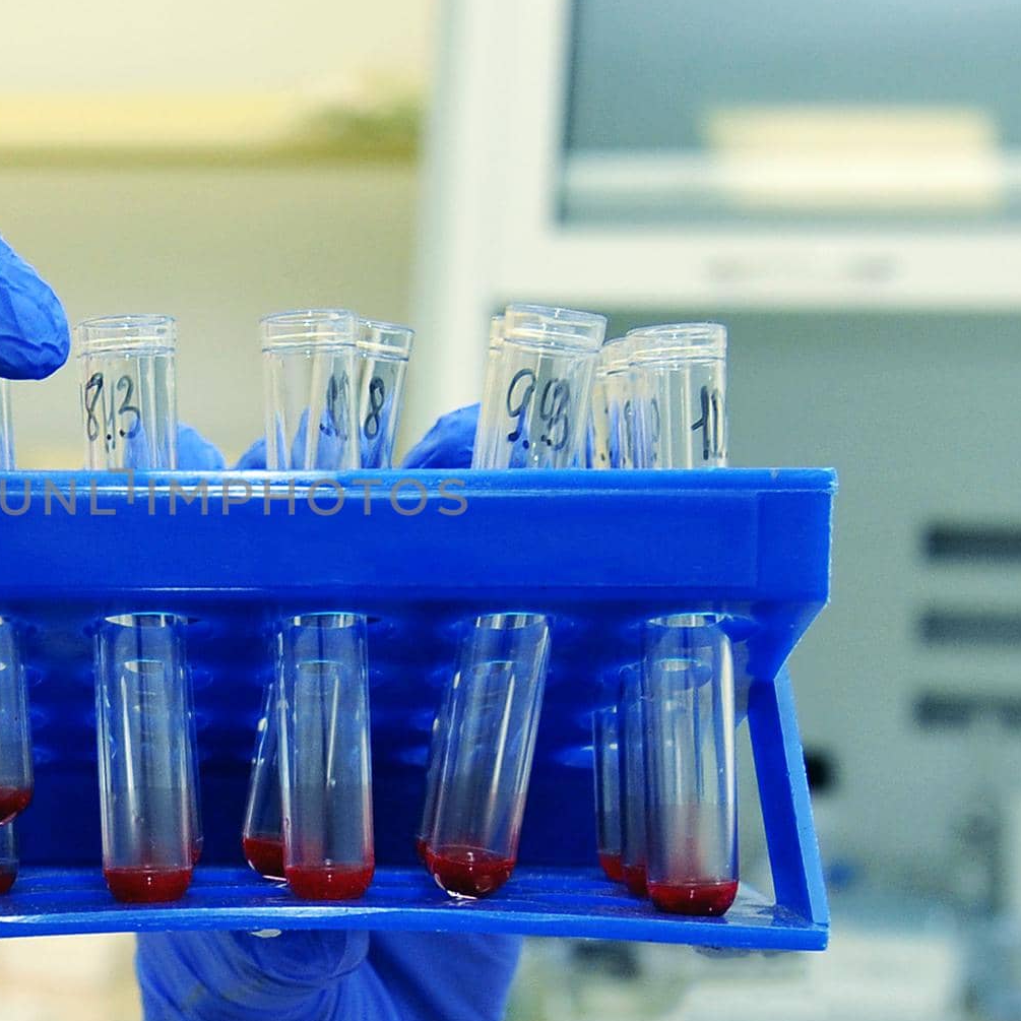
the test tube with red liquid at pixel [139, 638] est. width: 1.4 cm
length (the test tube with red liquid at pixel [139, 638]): 10.0 cm
